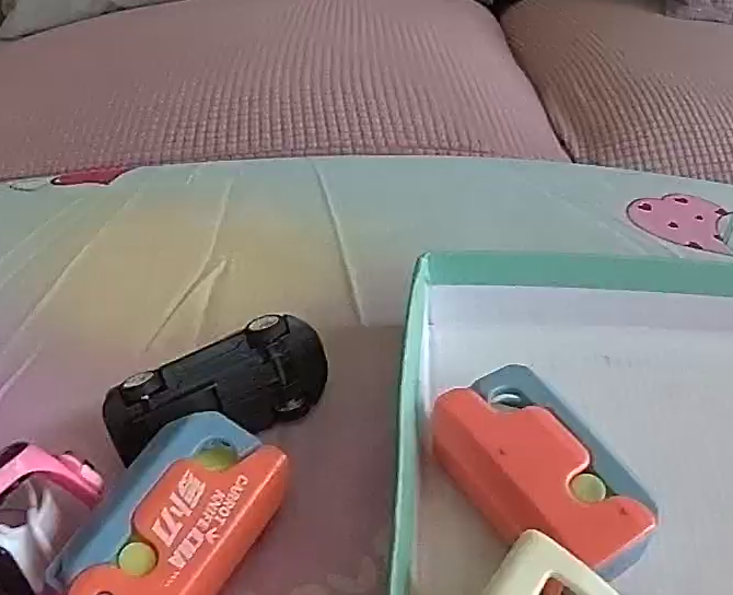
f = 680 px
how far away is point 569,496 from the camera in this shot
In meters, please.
0.165 meters
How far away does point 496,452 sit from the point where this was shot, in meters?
0.177 meters
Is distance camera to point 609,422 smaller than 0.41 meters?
yes
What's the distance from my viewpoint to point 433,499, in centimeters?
18.9 centimeters
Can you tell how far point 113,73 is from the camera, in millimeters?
547 millimeters
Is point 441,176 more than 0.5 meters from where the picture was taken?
no
